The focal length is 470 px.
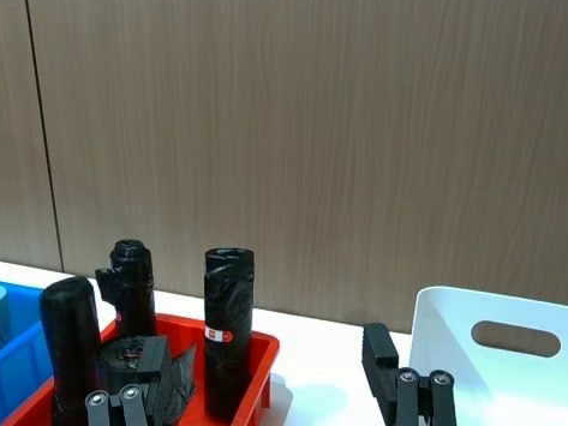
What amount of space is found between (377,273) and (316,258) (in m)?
0.08

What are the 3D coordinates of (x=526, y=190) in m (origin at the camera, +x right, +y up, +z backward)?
(0.260, 0.025, -0.521)

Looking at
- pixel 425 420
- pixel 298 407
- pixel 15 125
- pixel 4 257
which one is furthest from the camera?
pixel 4 257

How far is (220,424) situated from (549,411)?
1.060ft

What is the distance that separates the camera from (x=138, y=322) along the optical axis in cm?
45.5

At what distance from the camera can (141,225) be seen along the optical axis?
26.13 inches

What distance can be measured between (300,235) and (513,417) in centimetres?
29.5

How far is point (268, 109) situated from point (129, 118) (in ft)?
0.64

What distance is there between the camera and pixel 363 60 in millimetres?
517

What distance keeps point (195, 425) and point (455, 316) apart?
0.28 metres

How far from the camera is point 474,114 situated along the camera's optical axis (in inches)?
20.01

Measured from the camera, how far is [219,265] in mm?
422

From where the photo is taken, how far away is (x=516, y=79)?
48.7 cm

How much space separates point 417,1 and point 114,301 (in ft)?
1.40

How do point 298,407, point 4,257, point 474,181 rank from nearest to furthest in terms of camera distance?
1. point 298,407
2. point 474,181
3. point 4,257

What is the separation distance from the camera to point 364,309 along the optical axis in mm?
623

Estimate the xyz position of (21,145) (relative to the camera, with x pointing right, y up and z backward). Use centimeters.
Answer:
(-38.7, 9.9, -66.9)

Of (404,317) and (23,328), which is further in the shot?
(404,317)

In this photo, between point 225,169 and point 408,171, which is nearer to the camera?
point 408,171

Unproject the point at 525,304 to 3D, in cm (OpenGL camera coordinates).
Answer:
(23.1, -8.7, -46.9)

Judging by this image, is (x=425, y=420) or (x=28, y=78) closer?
(x=425, y=420)

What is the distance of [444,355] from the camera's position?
1.665ft

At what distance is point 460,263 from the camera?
569 mm
